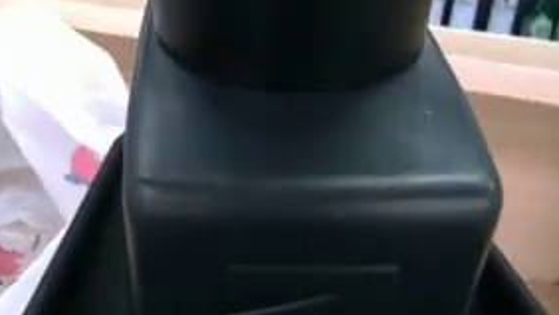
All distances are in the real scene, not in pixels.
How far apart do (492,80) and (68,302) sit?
33.4cm

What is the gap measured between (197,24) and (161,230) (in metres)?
0.02

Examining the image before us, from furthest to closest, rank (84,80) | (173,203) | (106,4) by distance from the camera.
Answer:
(106,4) > (84,80) > (173,203)

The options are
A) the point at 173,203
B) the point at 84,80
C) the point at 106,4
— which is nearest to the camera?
the point at 173,203

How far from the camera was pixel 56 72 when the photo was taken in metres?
0.36

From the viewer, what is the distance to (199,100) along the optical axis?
0.214 feet

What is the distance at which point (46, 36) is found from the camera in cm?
37.8

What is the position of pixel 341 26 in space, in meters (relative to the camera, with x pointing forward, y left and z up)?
(0.063, -0.006, 0.012)

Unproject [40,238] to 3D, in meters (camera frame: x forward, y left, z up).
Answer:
(0.465, 0.177, -0.061)

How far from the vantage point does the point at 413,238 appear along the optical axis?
0.06m

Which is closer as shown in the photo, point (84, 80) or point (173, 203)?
point (173, 203)

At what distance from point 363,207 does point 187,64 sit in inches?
0.96

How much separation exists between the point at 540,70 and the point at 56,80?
0.27 metres

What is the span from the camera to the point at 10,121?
1.334 ft

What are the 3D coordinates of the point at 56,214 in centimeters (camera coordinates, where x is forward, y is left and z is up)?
(48.7, 17.3, -4.5)

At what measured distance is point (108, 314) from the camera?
8.0 centimetres

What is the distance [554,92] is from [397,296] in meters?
0.34

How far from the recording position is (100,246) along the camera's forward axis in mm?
90

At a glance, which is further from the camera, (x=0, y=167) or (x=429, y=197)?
(x=0, y=167)

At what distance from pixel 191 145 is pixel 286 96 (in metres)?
0.01

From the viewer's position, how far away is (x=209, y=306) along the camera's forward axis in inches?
2.49

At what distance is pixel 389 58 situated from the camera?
6.8cm

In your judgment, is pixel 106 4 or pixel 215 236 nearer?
pixel 215 236
